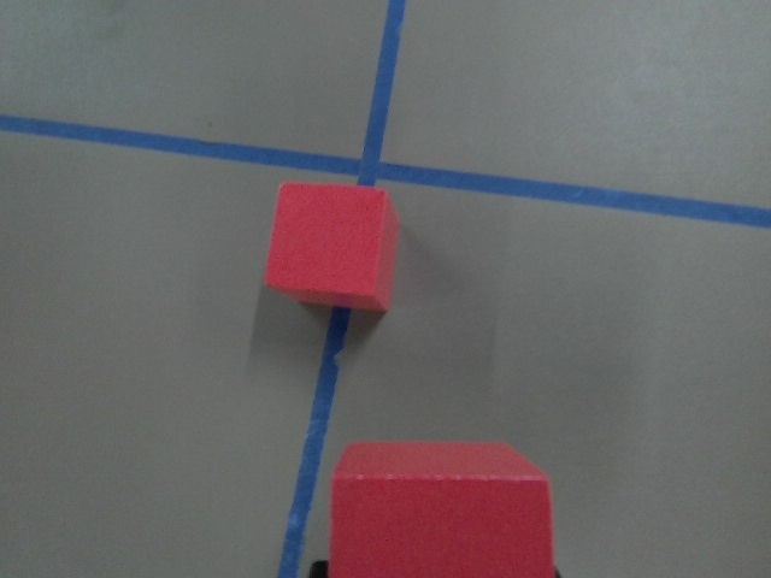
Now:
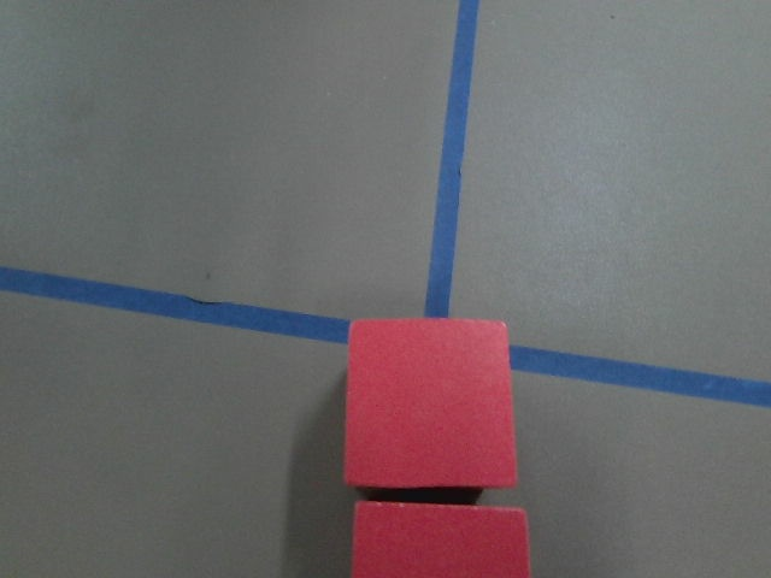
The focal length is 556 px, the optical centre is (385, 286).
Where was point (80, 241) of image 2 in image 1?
[121, 103]
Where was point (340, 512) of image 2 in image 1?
hidden
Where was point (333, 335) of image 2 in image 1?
[297, 164]
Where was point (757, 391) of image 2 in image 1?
[616, 198]
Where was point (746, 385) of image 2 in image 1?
[608, 194]
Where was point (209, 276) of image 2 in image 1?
[210, 124]
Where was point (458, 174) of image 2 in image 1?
[398, 35]
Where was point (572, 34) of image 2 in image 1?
out of view
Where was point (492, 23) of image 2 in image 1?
out of view
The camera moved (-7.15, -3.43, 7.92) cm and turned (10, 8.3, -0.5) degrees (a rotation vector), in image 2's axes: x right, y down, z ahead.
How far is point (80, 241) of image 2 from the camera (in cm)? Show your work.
Match in image 1: (121, 103)
Lens distortion: small
With the camera's turn undone = (121, 103) rotated by (-10, -8.3, 0.5) degrees = (30, 193)
Shift in x = 30 - 80 = -50 px
Pixels from centre = 30 - 385 = -355 px
Depth = (focal length * move right - pixels from centre * move ahead) / shift = (556 * (-7.15) - (-355) * 7.92) / (-50) = (-3975.4 - (-2811.6)) / (-50) = -1163.8 / (-50) = 23.3 cm
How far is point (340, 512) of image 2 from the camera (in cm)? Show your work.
Match in image 1: hidden, so can't triangulate
Estimated depth: about 20.1 cm
